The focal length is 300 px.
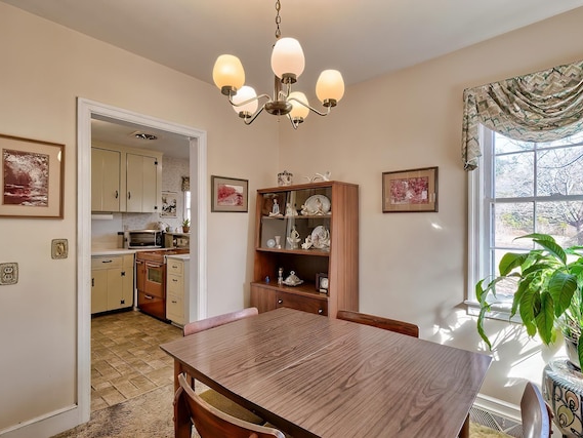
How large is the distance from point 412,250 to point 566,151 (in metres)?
1.17

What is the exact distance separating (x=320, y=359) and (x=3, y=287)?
1.90 metres

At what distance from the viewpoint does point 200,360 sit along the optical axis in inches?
50.7

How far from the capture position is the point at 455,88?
2.25 m

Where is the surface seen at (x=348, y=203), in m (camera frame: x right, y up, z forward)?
(0.51, 0.14, 2.68)

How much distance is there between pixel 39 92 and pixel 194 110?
108 centimetres

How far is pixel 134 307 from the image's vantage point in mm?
4709

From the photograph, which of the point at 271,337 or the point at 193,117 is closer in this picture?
the point at 271,337

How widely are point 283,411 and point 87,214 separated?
6.27 ft

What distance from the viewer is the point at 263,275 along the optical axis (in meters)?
3.18

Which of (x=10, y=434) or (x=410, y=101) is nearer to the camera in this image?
(x=10, y=434)

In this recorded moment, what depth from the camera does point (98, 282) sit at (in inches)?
168

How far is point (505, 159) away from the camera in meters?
2.10

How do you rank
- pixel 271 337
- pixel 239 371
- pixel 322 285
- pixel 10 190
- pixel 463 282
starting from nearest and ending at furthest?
pixel 239 371, pixel 271 337, pixel 10 190, pixel 463 282, pixel 322 285

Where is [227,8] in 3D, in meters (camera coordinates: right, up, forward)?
(-0.38, 1.25, 1.81)

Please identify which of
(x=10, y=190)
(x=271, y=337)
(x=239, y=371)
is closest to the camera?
(x=239, y=371)

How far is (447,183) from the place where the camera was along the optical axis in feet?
7.47

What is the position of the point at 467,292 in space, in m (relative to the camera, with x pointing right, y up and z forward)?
(1.27, -0.53, 2.15)

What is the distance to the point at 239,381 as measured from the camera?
1122 millimetres

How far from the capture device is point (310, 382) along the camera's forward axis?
1.11 metres

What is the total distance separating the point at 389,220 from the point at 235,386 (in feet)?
6.31

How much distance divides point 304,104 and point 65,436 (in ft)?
8.20
